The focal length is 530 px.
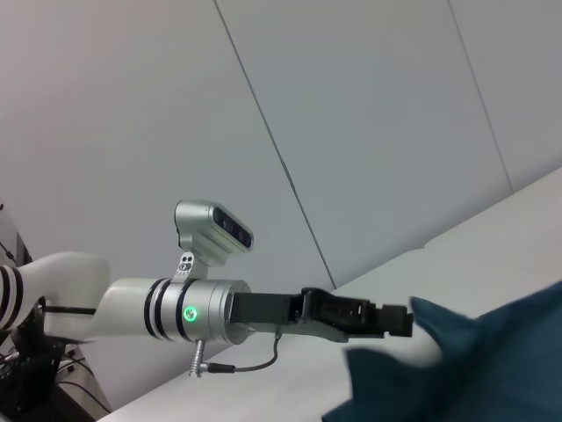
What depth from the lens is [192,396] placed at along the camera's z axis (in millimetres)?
716

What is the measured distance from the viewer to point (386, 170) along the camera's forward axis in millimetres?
897

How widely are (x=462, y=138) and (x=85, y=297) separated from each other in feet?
2.245

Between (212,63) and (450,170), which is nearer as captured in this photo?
(212,63)

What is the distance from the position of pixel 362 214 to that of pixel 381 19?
1.035ft

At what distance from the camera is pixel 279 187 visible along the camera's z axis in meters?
0.851

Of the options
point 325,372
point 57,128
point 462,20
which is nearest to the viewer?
point 325,372

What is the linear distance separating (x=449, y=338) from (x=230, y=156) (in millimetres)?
445

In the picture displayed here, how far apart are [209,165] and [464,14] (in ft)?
1.625

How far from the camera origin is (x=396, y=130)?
89.4 centimetres

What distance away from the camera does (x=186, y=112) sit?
0.800 meters

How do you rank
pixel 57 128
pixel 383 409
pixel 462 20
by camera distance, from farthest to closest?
pixel 462 20, pixel 57 128, pixel 383 409

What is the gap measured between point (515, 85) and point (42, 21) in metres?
0.770

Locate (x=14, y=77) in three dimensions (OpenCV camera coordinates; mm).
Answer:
(-370, -185, 734)

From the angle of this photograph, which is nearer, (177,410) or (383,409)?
(383,409)

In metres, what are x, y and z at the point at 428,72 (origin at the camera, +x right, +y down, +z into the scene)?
(0.239, -0.235, 0.896)

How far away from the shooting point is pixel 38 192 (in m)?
0.756

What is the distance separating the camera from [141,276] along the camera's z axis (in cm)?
80.4

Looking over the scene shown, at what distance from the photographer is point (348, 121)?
0.868m

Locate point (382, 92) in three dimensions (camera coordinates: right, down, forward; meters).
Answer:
(0.159, -0.198, 0.878)

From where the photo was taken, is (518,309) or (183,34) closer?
(518,309)

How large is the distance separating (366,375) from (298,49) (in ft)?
1.740

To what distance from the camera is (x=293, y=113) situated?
843 mm
